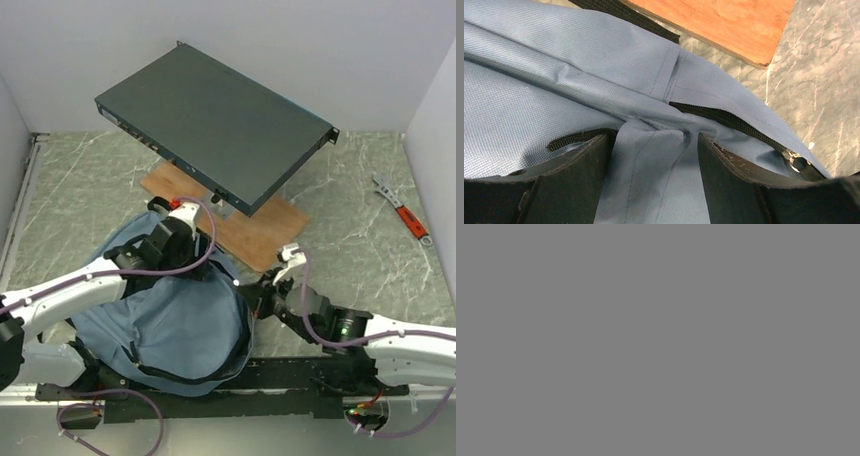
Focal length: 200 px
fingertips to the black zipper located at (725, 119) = 56 mm
